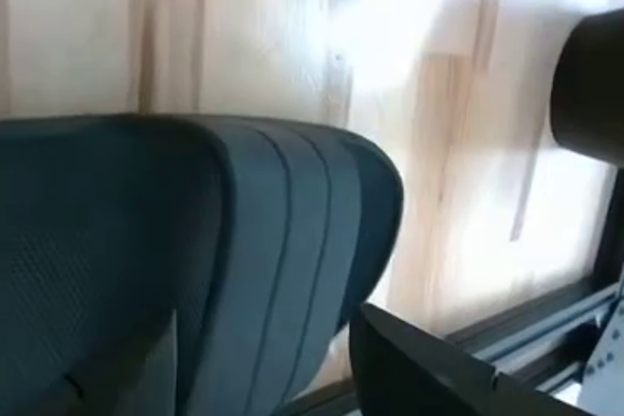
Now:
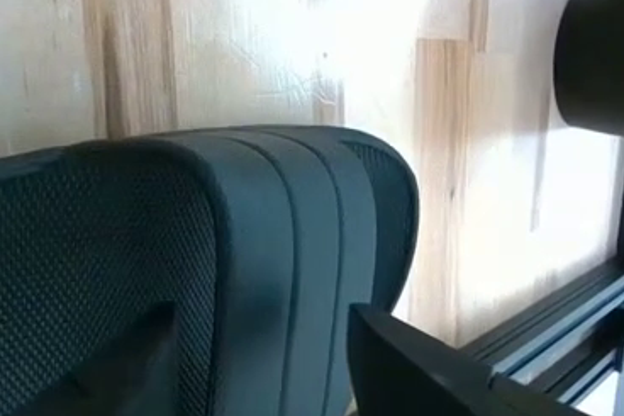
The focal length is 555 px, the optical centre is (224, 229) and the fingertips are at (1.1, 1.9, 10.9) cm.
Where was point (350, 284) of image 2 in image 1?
[328, 271]
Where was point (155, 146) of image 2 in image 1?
[185, 127]
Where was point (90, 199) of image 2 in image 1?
[118, 169]
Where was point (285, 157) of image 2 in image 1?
[292, 151]
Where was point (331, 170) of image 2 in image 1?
[328, 169]
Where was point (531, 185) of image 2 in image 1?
[517, 199]
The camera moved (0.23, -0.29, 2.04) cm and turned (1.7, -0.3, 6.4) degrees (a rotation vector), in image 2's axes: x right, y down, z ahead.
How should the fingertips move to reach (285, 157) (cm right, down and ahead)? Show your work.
Match in image 1: (292, 151)
Lens distortion: small
Corrected for the turn = (292, 151) rotated by (-1.7, 0.3, -6.4) degrees = (286, 160)
Shift in y = 160 - 157 = 3 px, too small to triangulate
Depth by eye ≈ 12.9 cm
Right of the camera = (x - centre x) × depth / focal length = (285 - 224) × 12.9 / 555 = 1.4 cm
Down from the camera = (y - centre y) × depth / focal length = (157 - 229) × 12.9 / 555 = -1.7 cm
Offset = (right, down, depth) - fingertips = (1.4, -1.7, 12.9) - (1.1, 1.9, 10.9) = (0.3, -3.6, 2.0) cm
Between the fingers? no
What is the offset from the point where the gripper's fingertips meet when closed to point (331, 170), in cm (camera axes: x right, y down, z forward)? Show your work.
Match in image 1: (328, 169)
Lens distortion: small
Corrected for the turn = (328, 169) rotated by (-1.7, 0.3, -6.4) degrees = (324, 174)
Shift in x = 324 - 331 = -7 px, too small to triangulate
Depth by eye ≈ 13.9 cm
Right of the camera = (x - centre x) × depth / focal length = (331 - 224) × 13.9 / 555 = 2.7 cm
Down from the camera = (y - centre y) × depth / focal length = (170 - 229) × 13.9 / 555 = -1.5 cm
Offset = (right, down, depth) - fingertips = (2.7, -1.5, 13.9) - (1.1, 1.9, 10.9) = (1.6, -3.4, 3.0) cm
Between the fingers? no
